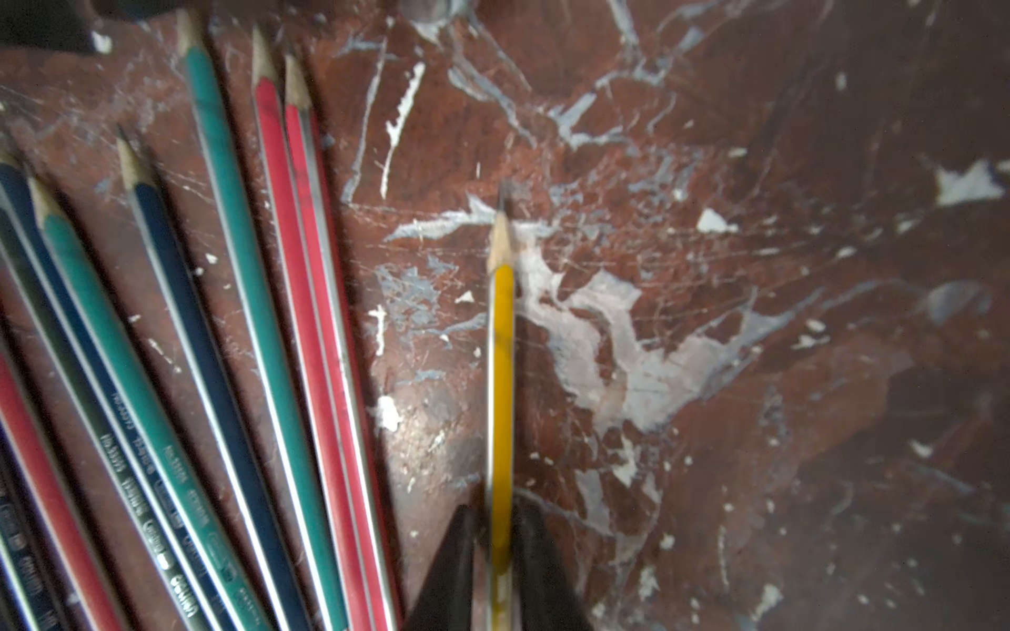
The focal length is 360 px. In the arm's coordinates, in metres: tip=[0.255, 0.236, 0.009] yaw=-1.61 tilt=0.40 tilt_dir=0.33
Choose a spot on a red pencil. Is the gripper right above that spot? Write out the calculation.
Red pencil: pixel (86, 570)
Going straight down, the gripper lands at: (497, 520)
Gap right in the image: about -0.134 m
Gap up in the image: about -0.028 m
Image right, in the arm's axes = (cos(yaw), sin(yaw)) = (cos(-1.61), sin(-1.61)) = (-0.039, -0.999)
Image up, in the arm's axes = (-sin(yaw), cos(yaw)) = (0.999, -0.039)
Move = gap right * image right + gap up * image up = -0.134 * (-0.039, -0.999) + (-0.028) * (0.999, -0.039) = (-0.023, 0.135) m
New position = tip + move = (0.255, 0.236) + (-0.023, 0.135) = (0.232, 0.371) m
Length of the move = sqrt((-0.023)^2 + 0.135^2) = 0.137 m
Lined up (within 0.02 m)? 0.137 >= 0.02, so no
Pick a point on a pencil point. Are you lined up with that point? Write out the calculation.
Pencil point: pixel (296, 95)
Going straight down, the gripper lands at: (497, 520)
Gap right in the image: about -0.051 m
Gap up in the image: about 0.103 m
Image right, in the arm's axes = (cos(yaw), sin(yaw)) = (cos(-1.61), sin(-1.61)) = (-0.039, -0.999)
Image up, in the arm's axes = (-sin(yaw), cos(yaw)) = (0.999, -0.039)
Move = gap right * image right + gap up * image up = -0.051 * (-0.039, -0.999) + 0.103 * (0.999, -0.039) = (0.105, 0.047) m
New position = tip + move = (0.255, 0.236) + (0.105, 0.047) = (0.360, 0.283) m
Length of the move = sqrt(0.105^2 + 0.047^2) = 0.115 m
Lined up (within 0.02 m)? 0.115 >= 0.02, so no
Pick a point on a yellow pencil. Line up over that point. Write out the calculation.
Yellow pencil: pixel (500, 257)
Going straight down, the gripper lands at: (497, 520)
Gap right in the image: about 0.000 m
Gap up in the image: about 0.065 m
Image right, in the arm's axes = (cos(yaw), sin(yaw)) = (cos(-1.61), sin(-1.61)) = (-0.039, -0.999)
Image up, in the arm's axes = (-sin(yaw), cos(yaw)) = (0.999, -0.039)
Move = gap right * image right + gap up * image up = 0.000 * (-0.039, -0.999) + 0.065 * (0.999, -0.039) = (0.065, -0.003) m
New position = tip + move = (0.255, 0.236) + (0.065, -0.003) = (0.320, 0.233) m
Length of the move = sqrt(0.065^2 + (-0.003)^2) = 0.065 m
Already lined up (within 0.02 m)? 0.065 >= 0.02, so no
